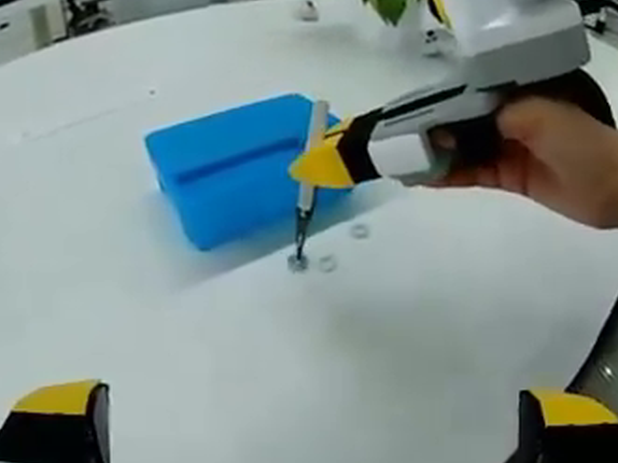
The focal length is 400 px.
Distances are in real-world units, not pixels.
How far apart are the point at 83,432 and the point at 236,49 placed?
0.711 meters

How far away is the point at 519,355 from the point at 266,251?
20.3 cm

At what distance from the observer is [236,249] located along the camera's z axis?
0.305 metres

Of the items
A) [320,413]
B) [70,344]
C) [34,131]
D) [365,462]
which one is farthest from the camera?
[34,131]

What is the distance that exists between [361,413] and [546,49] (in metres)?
0.213

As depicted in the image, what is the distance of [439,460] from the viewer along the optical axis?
0.187 m

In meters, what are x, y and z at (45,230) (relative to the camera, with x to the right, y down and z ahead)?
(-0.248, 0.004, 0.312)

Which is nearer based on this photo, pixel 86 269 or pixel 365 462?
pixel 365 462

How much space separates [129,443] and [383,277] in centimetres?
20.7

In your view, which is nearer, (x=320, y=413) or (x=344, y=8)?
(x=320, y=413)

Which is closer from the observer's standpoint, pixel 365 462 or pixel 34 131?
pixel 365 462

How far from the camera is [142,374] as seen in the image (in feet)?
0.733

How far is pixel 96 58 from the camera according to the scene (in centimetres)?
66.9

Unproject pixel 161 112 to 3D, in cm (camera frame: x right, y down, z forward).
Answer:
(-19.5, -15.3, 47.6)

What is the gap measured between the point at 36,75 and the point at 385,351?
0.826 meters

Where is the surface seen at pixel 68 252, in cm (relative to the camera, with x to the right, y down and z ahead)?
(-20.7, 2.2, 29.4)

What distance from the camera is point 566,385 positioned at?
212mm

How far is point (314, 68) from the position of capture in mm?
593

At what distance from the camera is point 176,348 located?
0.239 metres

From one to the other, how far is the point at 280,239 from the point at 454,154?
16.3 cm

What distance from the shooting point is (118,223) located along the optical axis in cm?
32.3

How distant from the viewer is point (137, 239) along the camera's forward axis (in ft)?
1.012

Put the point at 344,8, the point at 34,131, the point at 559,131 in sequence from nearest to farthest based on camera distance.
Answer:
the point at 559,131
the point at 34,131
the point at 344,8
